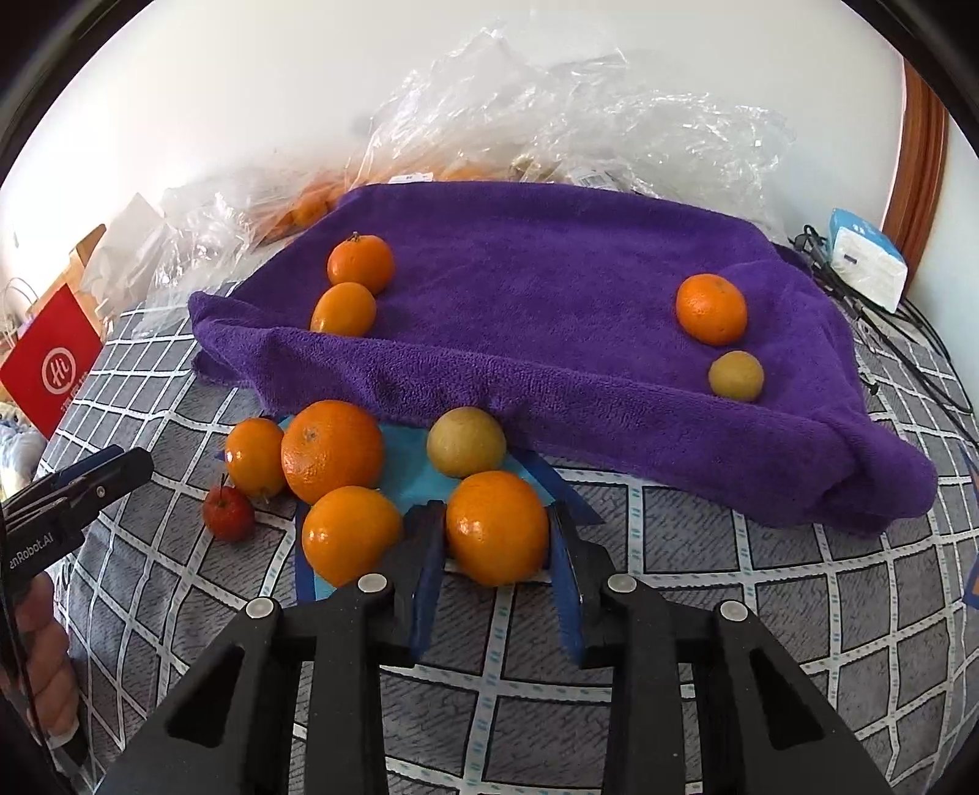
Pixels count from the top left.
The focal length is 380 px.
> Ignore everything else; how wide is the orange at (494, 514) in cm? Answer in JSON.
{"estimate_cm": 2.9}
> Guess how far the orange at (494, 514) is from the lens. (Unit: cm) Answer in JSON.
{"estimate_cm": 10.1}
> depth from camera for the purple towel at (528, 302)
(Unit: cm) Answer in JSON.
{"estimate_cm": 19.7}
